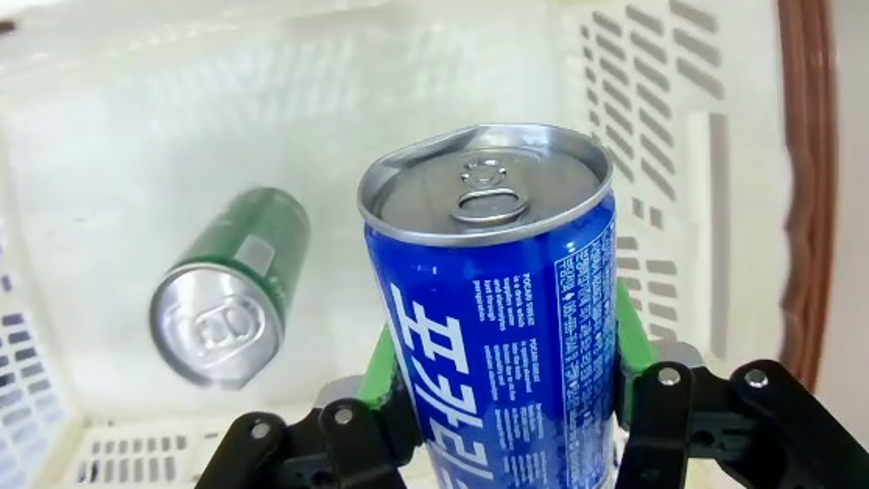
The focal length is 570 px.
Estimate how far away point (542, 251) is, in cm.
9.5
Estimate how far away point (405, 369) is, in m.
0.111
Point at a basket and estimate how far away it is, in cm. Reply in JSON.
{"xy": [295, 38], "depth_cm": 29.8}
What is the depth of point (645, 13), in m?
0.228
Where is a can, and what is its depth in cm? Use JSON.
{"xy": [488, 217], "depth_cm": 9.8}
